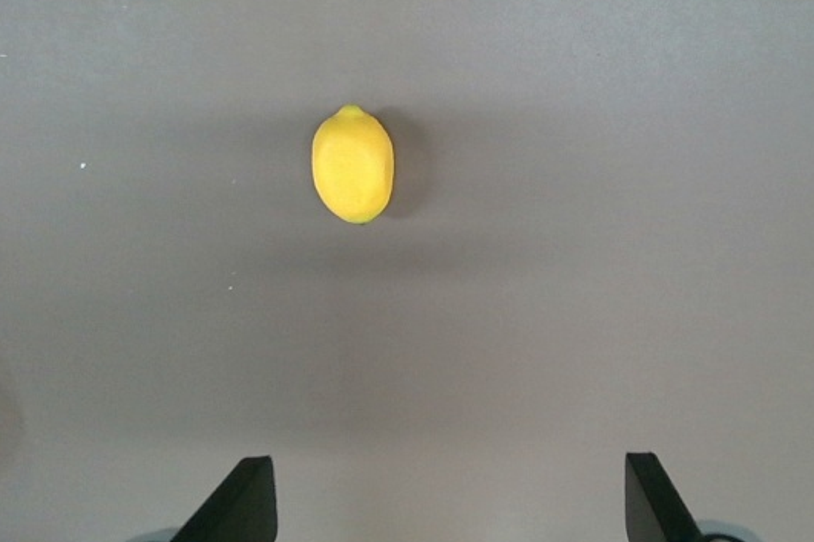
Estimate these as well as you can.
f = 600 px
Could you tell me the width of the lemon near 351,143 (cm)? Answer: Approximately 6.0 centimetres.
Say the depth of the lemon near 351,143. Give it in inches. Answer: The camera is 17.2 inches from the lemon near 351,143.
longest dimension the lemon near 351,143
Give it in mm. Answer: 90 millimetres end to end.
